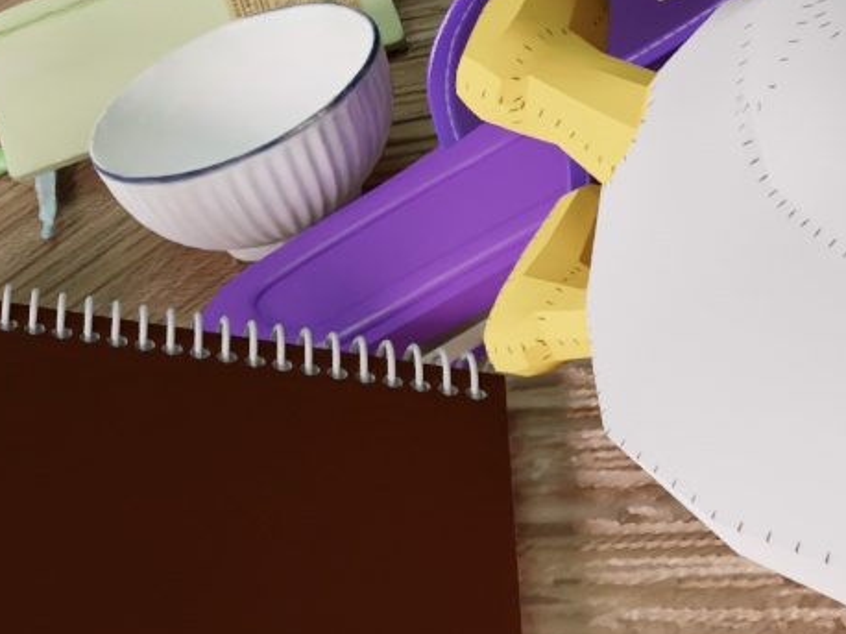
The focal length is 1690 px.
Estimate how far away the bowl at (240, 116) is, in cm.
64.5
